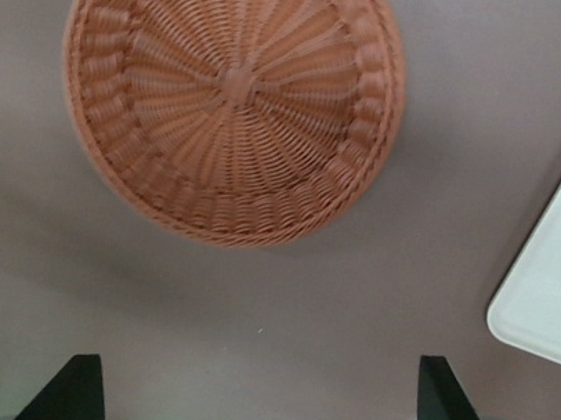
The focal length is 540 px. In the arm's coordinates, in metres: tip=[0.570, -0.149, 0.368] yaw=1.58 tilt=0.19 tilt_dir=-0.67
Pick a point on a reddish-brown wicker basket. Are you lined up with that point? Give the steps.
Reddish-brown wicker basket: pixel (232, 75)
Where the gripper would land: (334, 130)
Gap right in the picture ≈ -0.094 m
Gap up in the picture ≈ 0.051 m
Picture right, in the arm's axes = (cos(yaw), sin(yaw)) = (cos(1.58), sin(1.58)) = (-0.009, 1.000)
Picture up, in the arm's axes = (-sin(yaw), cos(yaw)) = (-1.000, -0.009)
Move = gap right * picture right + gap up * picture up = -0.094 * (-0.009, 1.000) + 0.051 * (-1.000, -0.009) = (-0.050, -0.094) m
Target = tip + move = (0.570, -0.149) + (-0.050, -0.094) = (0.520, -0.243) m
Distance to move = sqrt((-0.050)^2 + (-0.094)^2) = 0.106 m
Lined up (within 0.02 m)? 0.106 >= 0.02, so no
